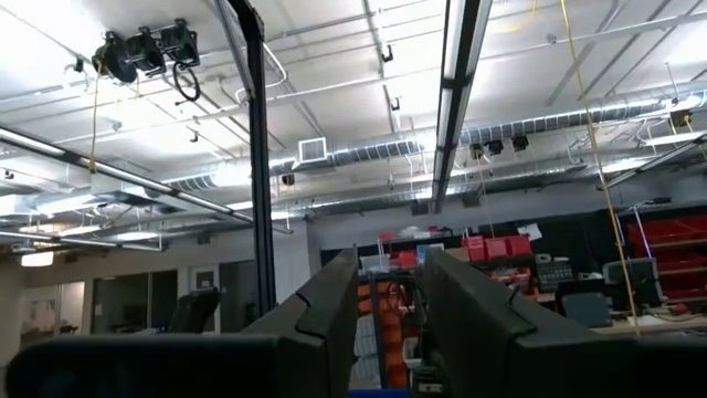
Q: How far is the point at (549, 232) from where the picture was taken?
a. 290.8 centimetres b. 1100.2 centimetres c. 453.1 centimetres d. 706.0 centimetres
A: c
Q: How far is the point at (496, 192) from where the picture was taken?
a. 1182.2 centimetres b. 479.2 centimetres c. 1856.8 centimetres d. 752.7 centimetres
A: b
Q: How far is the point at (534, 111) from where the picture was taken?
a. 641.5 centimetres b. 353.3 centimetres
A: b
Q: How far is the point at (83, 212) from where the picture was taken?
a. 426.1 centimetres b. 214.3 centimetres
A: a
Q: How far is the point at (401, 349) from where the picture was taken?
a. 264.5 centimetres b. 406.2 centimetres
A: a
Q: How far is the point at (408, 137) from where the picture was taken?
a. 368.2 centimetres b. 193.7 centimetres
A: a
